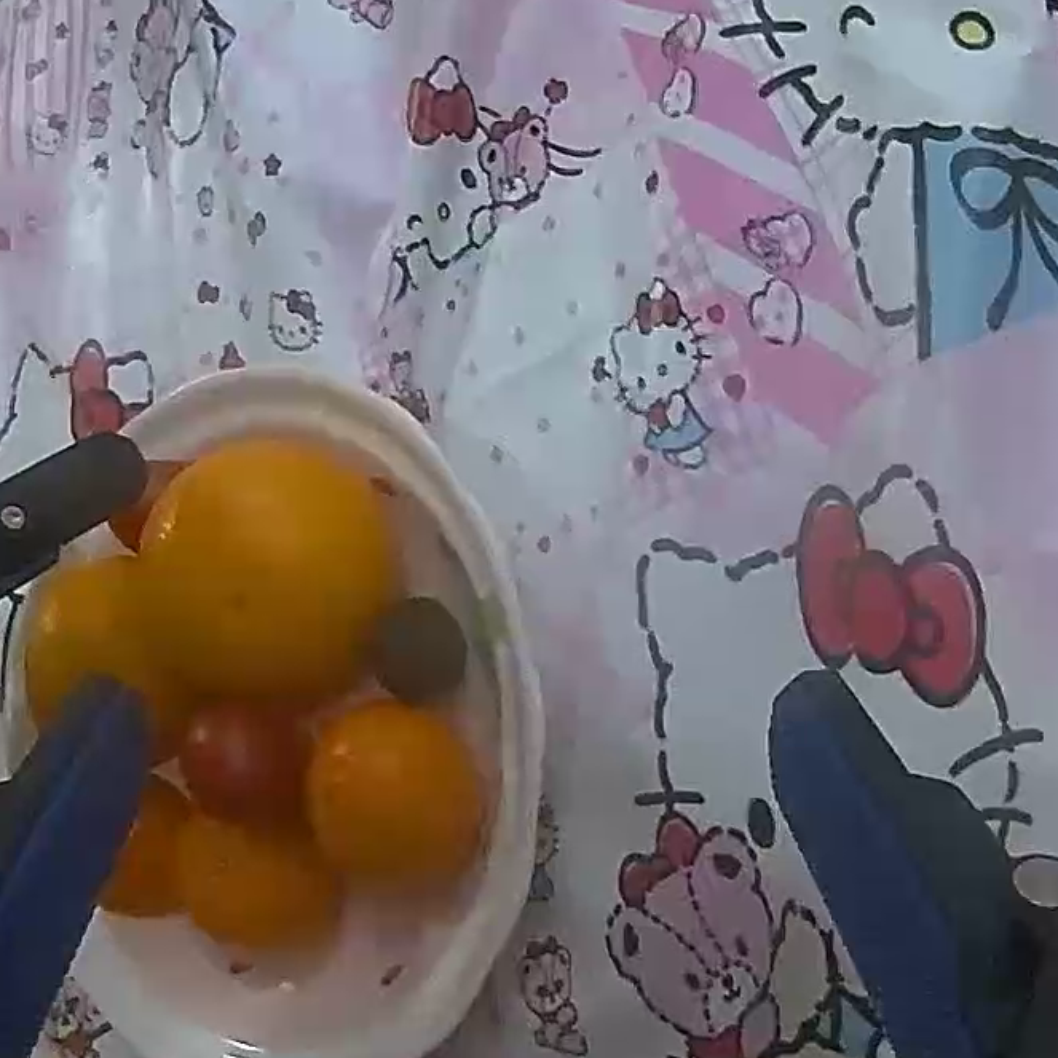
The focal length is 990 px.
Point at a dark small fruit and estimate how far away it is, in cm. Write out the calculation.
Position in the image: (422, 653)
Edge pixels: (390, 609), (448, 696)
Span in pixels = √((448 - 390)² + (696 - 609)²) = 105 px
Physical span ≈ 2.4 cm
Distance from the camera = focal length × physical span / span in pixels = 990 × 2.4 / 105 = 22.6 cm
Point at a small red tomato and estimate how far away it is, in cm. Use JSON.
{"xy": [244, 754], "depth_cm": 21.4}
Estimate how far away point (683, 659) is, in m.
0.185
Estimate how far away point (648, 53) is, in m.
0.215
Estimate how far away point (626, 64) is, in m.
0.220
